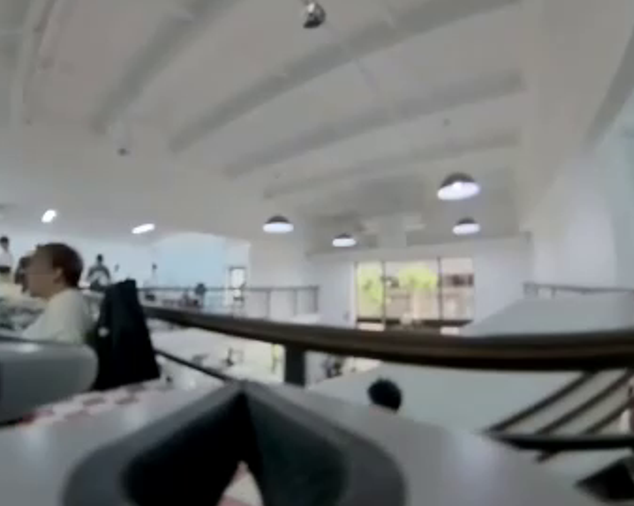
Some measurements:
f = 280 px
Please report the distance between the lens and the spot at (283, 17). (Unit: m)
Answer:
2.227 m
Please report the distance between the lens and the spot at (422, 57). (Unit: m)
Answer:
2.779 m
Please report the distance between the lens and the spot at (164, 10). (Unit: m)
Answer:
1.800 m
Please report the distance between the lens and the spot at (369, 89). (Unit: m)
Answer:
3.284 m
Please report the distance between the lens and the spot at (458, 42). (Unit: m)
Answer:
2.540 m
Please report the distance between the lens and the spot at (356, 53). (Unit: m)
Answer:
2.707 m
